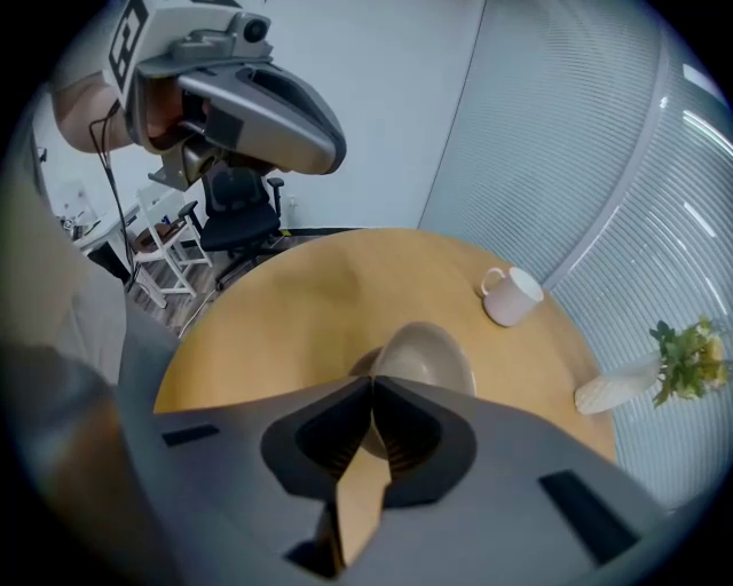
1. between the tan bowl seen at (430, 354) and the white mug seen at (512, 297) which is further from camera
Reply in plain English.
Of the tan bowl seen at (430, 354) and the white mug seen at (512, 297), the more distant from the viewpoint is the white mug.
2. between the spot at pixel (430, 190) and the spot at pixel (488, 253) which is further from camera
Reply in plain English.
Of the spot at pixel (430, 190) and the spot at pixel (488, 253), the more distant from the viewpoint is the spot at pixel (430, 190).
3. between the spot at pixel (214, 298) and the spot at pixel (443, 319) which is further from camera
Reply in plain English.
Of the spot at pixel (214, 298) and the spot at pixel (443, 319), the more distant from the viewpoint is the spot at pixel (214, 298).
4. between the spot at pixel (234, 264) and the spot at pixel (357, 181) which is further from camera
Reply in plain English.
Of the spot at pixel (234, 264) and the spot at pixel (357, 181), the more distant from the viewpoint is the spot at pixel (357, 181).
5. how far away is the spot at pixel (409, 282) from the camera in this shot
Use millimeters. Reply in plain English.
Relative to the camera, the spot at pixel (409, 282) sits at a depth of 334 mm.
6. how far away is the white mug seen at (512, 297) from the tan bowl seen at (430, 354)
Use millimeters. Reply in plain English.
The straight-line distance between the tan bowl seen at (430, 354) and the white mug seen at (512, 297) is 224 mm.
